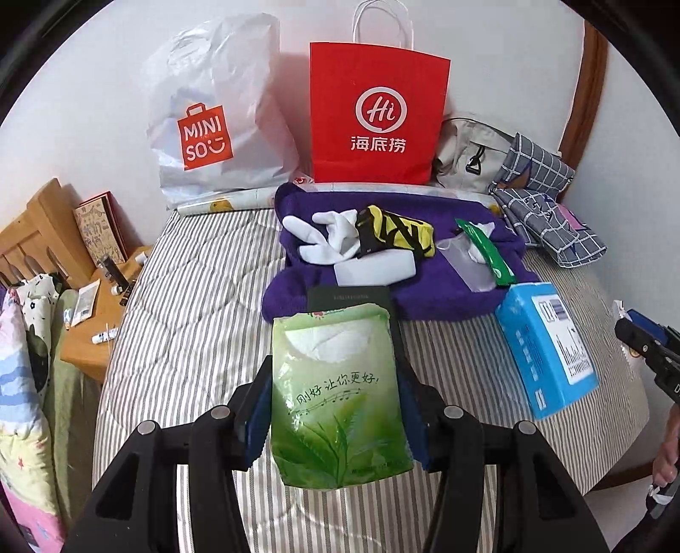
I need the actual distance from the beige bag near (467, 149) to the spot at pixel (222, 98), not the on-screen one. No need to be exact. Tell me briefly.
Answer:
It's about 18 inches.
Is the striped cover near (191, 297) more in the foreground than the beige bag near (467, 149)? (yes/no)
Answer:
yes
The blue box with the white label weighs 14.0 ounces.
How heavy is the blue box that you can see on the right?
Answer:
The blue box weighs 14.0 ounces.
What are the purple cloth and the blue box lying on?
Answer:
A striped fabric cover
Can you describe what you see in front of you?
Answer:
I'm holding a green and white plastic packet between two black gripper arms, above a bed or mattress with a striped cover. Behind it are a purple cloth with several small items on it, a blue box, and some bags against a white wall. On the left there's a small wooden table with a few things on it, next to some colourful bedding.
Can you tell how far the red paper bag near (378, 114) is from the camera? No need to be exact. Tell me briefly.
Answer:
Approximately 14 inches.
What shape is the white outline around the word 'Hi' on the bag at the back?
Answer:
Roughly a circle
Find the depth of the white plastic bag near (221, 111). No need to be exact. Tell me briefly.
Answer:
The camera is 11 inches from the white plastic bag near (221, 111).
